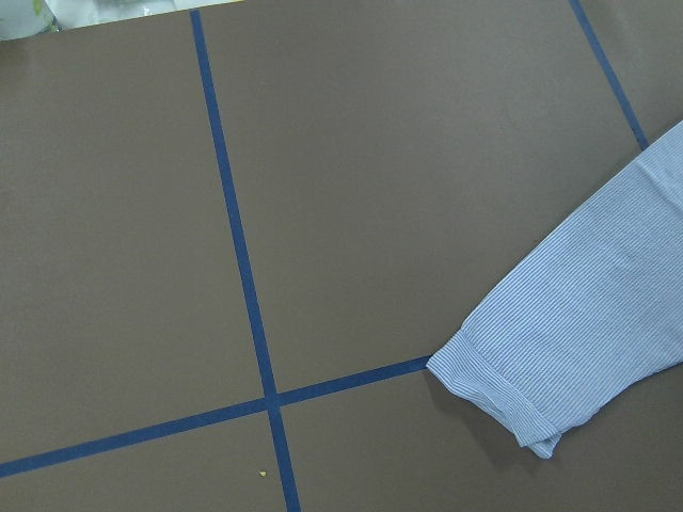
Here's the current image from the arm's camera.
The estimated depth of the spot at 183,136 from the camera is 46 centimeters.
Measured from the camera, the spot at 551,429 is 39 centimeters away.
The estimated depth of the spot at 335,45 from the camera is 50 centimeters.
